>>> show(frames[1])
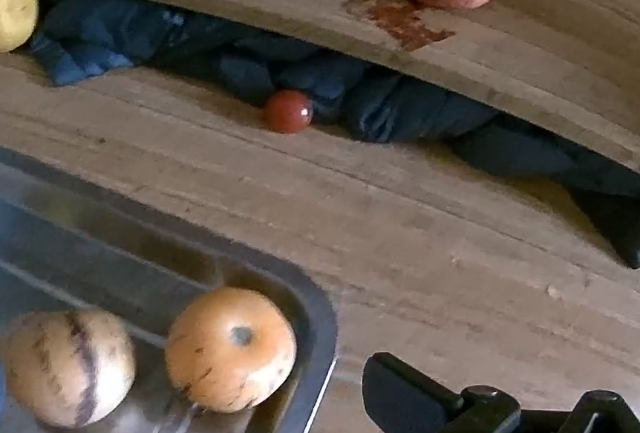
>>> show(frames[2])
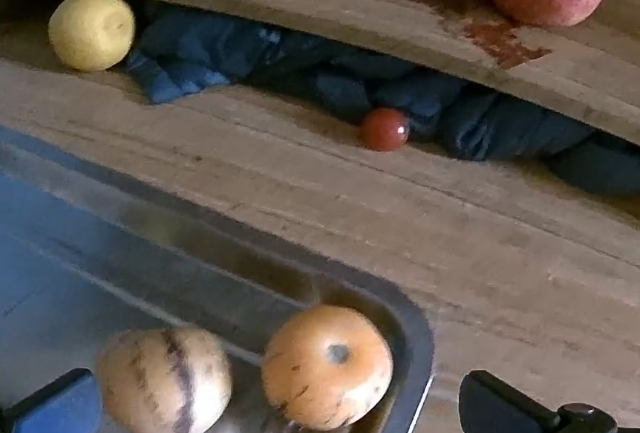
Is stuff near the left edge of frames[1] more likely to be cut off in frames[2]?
No
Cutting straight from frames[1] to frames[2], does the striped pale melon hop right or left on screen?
Right
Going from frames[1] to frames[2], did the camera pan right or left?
Left
